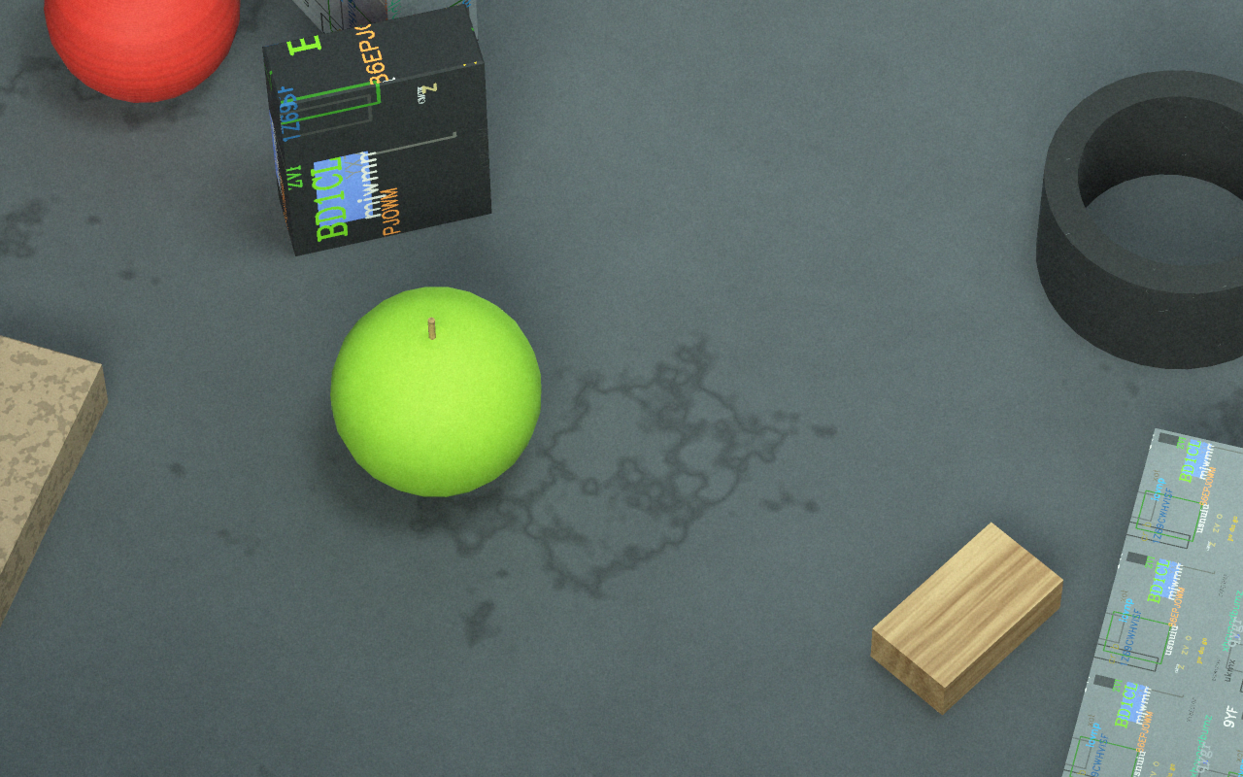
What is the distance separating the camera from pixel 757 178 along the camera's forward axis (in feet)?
6.074

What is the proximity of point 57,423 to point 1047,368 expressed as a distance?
14.11 inches

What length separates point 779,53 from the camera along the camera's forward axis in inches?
74.18

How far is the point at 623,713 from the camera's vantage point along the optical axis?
1723mm

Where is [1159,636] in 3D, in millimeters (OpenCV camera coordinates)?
(186, 86, 1709)

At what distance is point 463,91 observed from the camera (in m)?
1.777

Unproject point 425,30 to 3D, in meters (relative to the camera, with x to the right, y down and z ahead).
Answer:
(-0.070, -0.128, 1.774)

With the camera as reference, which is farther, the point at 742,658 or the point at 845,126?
the point at 845,126

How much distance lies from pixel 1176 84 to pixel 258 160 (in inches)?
13.51

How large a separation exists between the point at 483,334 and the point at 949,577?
18.4cm

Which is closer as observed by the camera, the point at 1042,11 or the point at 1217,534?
the point at 1217,534

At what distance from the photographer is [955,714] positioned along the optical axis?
1.722 m

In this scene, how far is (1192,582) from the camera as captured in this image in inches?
67.78

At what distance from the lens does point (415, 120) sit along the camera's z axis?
5.851ft

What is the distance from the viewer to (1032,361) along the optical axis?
180.4 centimetres

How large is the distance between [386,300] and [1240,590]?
31.6 centimetres

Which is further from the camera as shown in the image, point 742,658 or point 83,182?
point 83,182
